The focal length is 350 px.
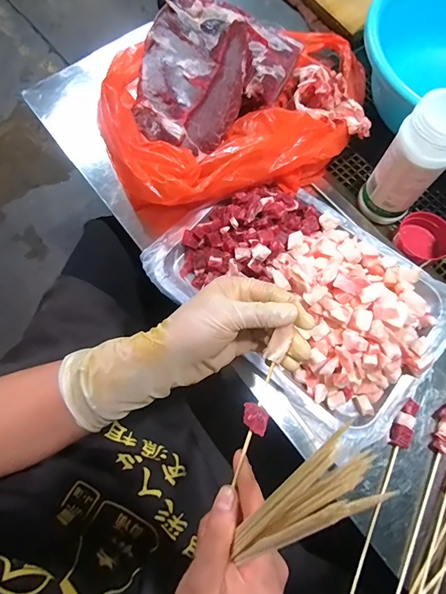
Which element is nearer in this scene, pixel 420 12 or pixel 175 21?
pixel 175 21

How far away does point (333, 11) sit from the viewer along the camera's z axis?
19.94 inches

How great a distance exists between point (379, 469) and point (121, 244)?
1.384ft

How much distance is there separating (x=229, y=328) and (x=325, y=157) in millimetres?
275

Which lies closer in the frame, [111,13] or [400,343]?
[400,343]

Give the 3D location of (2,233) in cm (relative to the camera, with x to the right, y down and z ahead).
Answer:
(-65.3, -19.2, 105.9)

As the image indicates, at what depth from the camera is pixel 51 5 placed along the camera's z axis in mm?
1317

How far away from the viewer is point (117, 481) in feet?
1.431

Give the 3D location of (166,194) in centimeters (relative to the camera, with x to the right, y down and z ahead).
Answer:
(-5.7, -10.6, 35.7)

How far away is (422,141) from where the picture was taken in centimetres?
32.3

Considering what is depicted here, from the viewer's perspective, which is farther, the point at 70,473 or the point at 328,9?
the point at 328,9

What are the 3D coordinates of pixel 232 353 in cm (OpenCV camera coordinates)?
(0.9, 4.8, 30.4)

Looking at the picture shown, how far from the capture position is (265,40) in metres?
0.433

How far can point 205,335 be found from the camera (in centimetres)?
25.4

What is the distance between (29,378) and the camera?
0.291 metres

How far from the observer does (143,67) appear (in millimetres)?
425

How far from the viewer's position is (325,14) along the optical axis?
513 millimetres

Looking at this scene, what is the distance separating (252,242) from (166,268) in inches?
4.14

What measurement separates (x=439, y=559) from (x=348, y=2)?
0.722 m

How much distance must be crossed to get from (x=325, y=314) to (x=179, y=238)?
0.623 feet

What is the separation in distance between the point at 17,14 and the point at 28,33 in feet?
0.297

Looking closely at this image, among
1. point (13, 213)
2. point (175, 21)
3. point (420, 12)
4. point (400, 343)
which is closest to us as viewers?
point (400, 343)

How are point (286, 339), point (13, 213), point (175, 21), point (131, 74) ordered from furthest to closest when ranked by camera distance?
1. point (13, 213)
2. point (131, 74)
3. point (175, 21)
4. point (286, 339)
